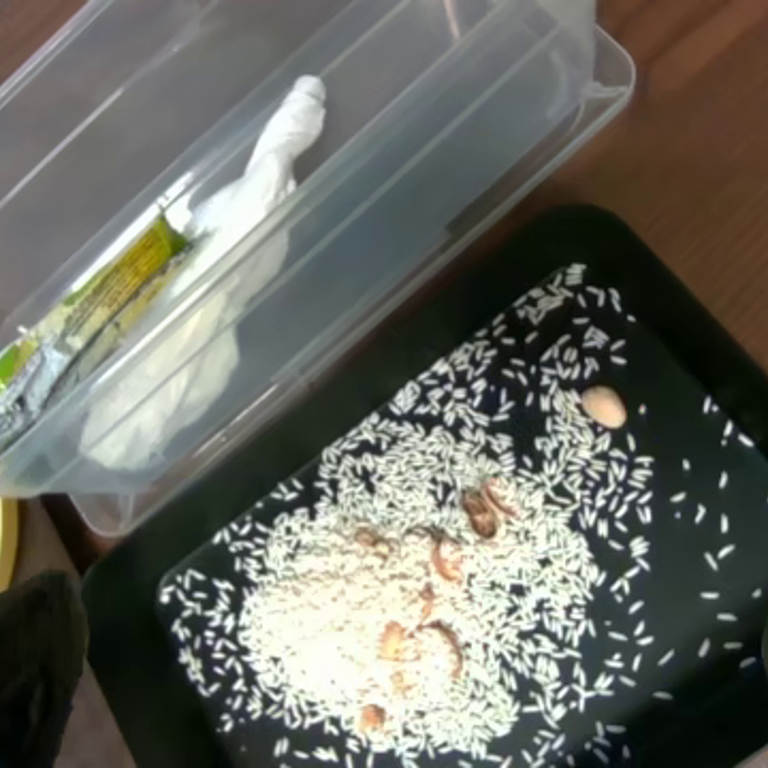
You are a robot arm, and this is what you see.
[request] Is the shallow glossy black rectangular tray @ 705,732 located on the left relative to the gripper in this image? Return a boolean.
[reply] false
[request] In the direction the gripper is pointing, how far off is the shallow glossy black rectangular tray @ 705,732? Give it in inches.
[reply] 3.9 inches
